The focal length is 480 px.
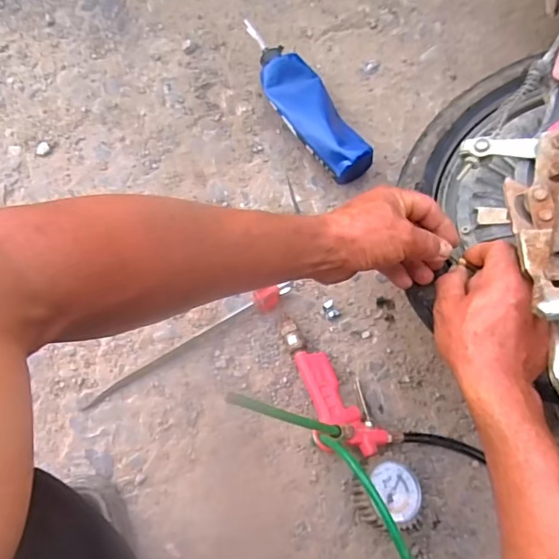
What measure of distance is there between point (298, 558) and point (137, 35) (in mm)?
692

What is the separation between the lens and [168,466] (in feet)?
1.740

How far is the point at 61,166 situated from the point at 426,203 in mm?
466

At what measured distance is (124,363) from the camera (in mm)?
562

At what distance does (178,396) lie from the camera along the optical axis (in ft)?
1.799

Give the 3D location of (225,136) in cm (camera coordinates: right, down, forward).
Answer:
(-7.1, -18.7, 63.1)

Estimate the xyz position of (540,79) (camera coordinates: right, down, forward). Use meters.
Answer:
(0.243, -0.185, 0.447)

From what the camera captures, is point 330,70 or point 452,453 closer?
point 452,453

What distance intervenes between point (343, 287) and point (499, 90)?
0.270m

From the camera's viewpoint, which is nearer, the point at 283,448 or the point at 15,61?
the point at 283,448

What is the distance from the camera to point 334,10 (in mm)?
681

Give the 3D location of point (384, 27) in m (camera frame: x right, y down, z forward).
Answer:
(0.146, -0.351, 0.670)

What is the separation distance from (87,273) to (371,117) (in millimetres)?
509

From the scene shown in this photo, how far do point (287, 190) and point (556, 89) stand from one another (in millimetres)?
305

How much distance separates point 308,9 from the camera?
68.4 centimetres

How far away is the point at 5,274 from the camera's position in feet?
0.665

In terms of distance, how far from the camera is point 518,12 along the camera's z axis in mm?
671

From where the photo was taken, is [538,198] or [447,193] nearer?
[538,198]

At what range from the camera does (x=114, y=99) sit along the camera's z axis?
65.2 cm

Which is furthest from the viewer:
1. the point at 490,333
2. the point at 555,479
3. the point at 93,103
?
the point at 93,103

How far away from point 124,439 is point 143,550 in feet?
0.376

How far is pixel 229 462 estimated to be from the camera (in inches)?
20.86

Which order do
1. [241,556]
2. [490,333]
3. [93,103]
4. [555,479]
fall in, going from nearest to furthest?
[555,479] < [490,333] < [241,556] < [93,103]
